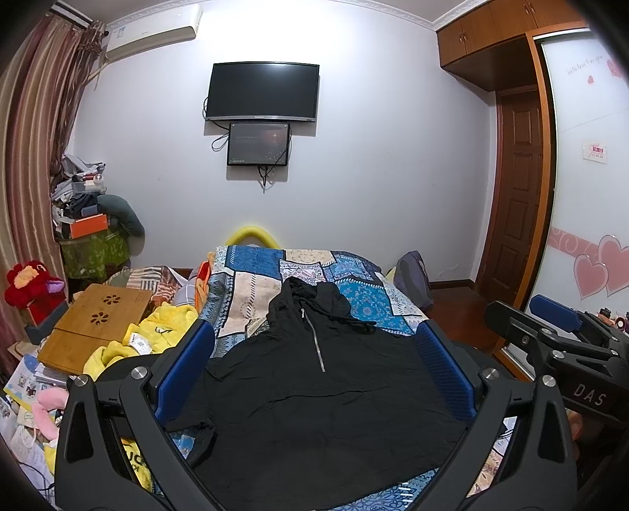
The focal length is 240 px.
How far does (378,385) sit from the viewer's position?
40.7 cm

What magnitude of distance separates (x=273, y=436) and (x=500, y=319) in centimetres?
34.2

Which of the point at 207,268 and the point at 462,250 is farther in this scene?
the point at 462,250

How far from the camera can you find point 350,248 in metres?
1.78

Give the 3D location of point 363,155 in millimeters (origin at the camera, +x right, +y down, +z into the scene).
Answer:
(332, -686, 1564)

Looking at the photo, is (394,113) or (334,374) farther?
(394,113)

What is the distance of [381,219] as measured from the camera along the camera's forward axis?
5.708 feet

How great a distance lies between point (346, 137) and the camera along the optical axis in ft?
4.95

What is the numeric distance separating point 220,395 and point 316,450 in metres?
0.21

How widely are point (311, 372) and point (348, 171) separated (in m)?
1.42

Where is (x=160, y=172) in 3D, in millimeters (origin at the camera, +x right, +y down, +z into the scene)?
(-1078, -566, 1366)

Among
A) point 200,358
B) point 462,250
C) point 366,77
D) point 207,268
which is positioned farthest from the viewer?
point 462,250

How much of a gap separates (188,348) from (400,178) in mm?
1814

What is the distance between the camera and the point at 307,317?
23.27 inches

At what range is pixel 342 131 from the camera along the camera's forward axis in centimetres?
149.2

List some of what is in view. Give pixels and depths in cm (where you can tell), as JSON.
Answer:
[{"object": "wooden board", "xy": [94, 326]}, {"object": "patchwork quilt", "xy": [252, 291], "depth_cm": 74.8}, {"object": "black hoodie", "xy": [315, 393], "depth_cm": 38.2}, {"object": "yellow garment", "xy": [165, 326], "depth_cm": 56.9}]

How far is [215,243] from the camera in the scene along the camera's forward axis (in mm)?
1604

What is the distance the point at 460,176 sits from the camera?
1730 mm
